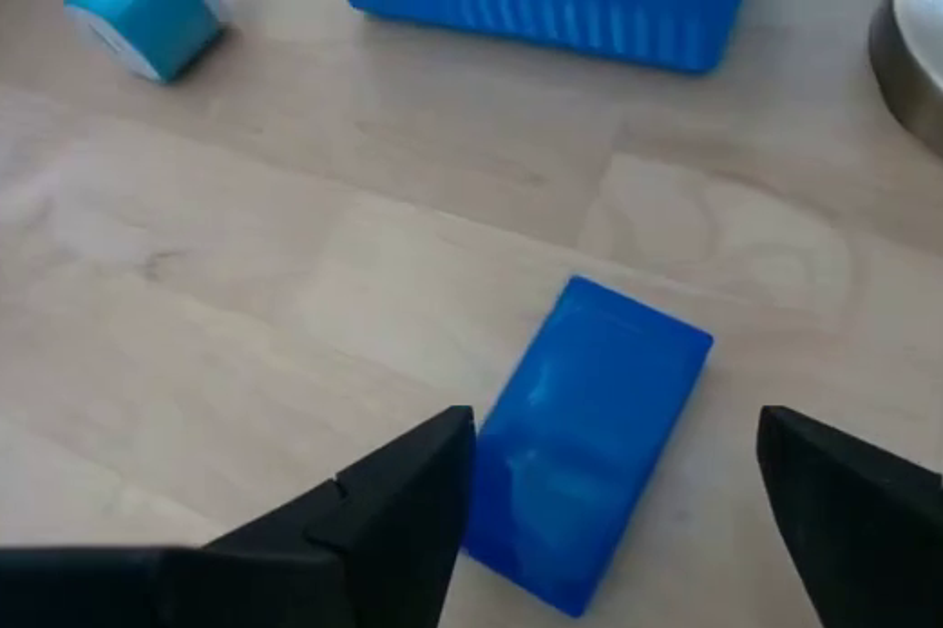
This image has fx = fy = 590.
> The flat blue block @ (592, 440) — real length?
~6.0 cm
> Could you tell me whether the flat blue block @ (592, 440) would fit into a gap 1 cm wide? Answer yes or no.
no
> Depth of the flat blue block @ (592, 440) from the viewer?
~11.4 cm
